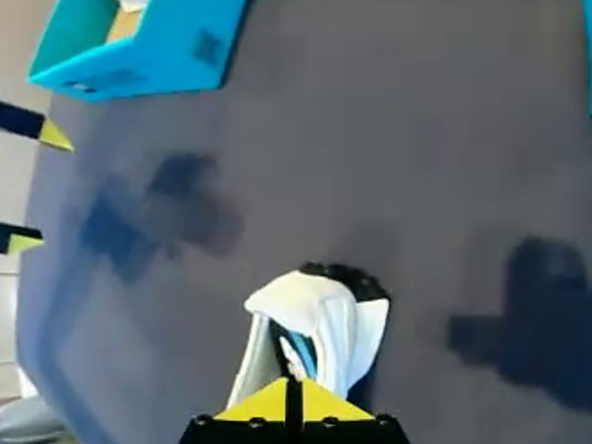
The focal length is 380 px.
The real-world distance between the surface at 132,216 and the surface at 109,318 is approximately 16.2 centimetres.
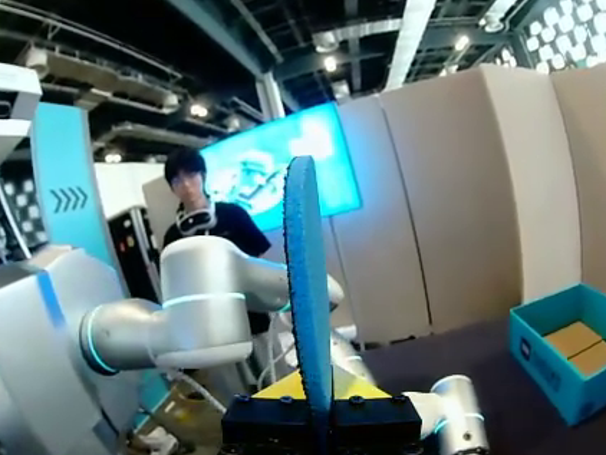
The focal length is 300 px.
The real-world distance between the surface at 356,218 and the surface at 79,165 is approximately 233.7 centimetres.
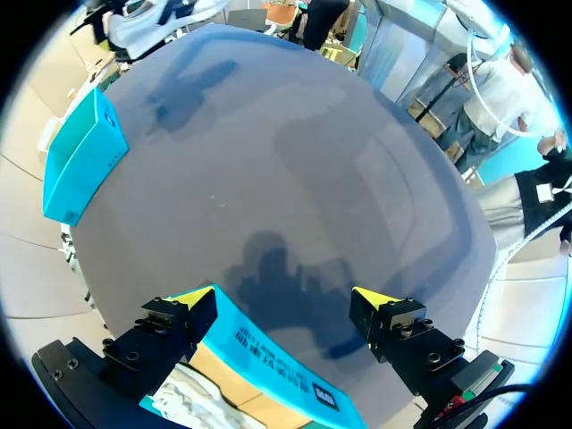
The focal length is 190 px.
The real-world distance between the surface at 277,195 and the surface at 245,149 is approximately 11.6 centimetres.
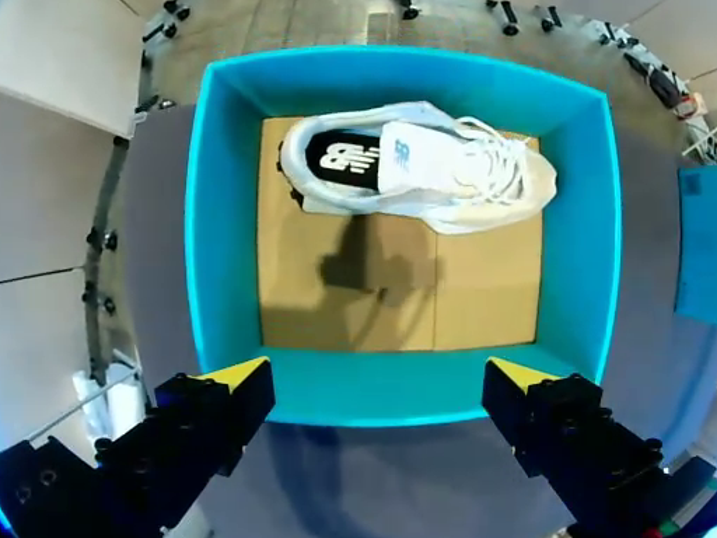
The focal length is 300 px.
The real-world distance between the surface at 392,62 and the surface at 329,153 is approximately 11.2 centimetres.
